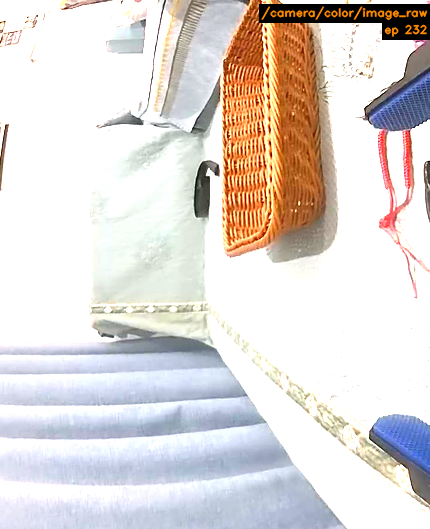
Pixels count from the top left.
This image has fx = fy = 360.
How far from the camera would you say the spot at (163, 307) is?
1301 millimetres
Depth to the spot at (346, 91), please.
276 millimetres
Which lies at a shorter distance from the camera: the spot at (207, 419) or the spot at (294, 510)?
the spot at (294, 510)
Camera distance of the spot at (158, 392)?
914 millimetres
